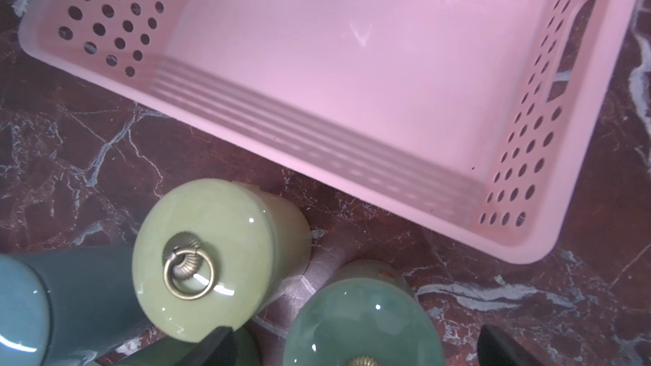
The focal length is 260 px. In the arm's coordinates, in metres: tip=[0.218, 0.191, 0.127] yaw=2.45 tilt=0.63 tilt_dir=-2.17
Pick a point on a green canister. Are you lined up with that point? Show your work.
Green canister: pixel (364, 347)
Where the gripper would land if it went straight down: (361, 315)
Offset right in the image ≈ 0.002 m
Offset up in the image ≈ -0.013 m
Image right, in the arm's axes = (cos(yaw), sin(yaw)) = (cos(2.45), sin(2.45)) = (-0.770, 0.638)
Image up, in the arm's axes = (-sin(yaw), cos(yaw)) = (-0.638, -0.770)
Move = offset right · image right + offset up · image up = 0.002 · (-0.770, 0.638) + (-0.013) · (-0.638, -0.770) = (0.007, 0.011) m
Goal = tip + move = (0.218, 0.191) + (0.007, 0.011) = (0.225, 0.202) m
Length of the move = √(0.007² + 0.011²) = 0.013 m
Lined up (within 0.02 m)? 0.013 < 0.02, so yes
